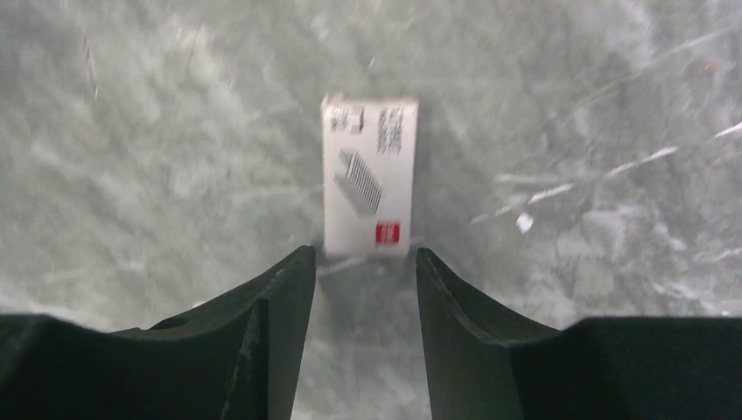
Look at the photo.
- In the approach direction, what's the distance between the fingertips and the small white staple box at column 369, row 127? Give it in centimetres.
= 1.4
- how much do we shift the wrist sideways to center the fingers on the small white staple box
Give it in centimetres. Positive means right.
= 0.3
